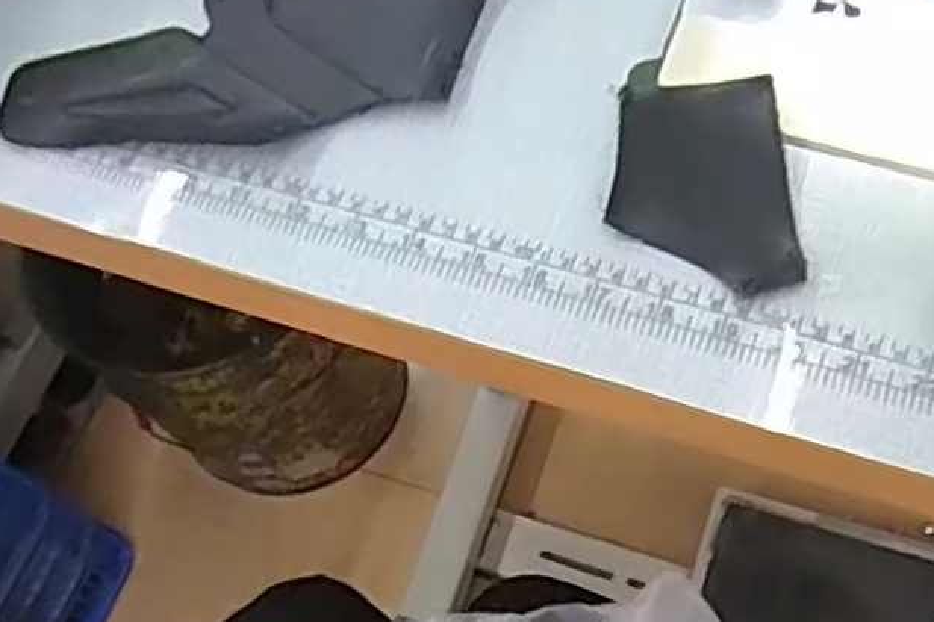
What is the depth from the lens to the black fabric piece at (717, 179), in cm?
41.1
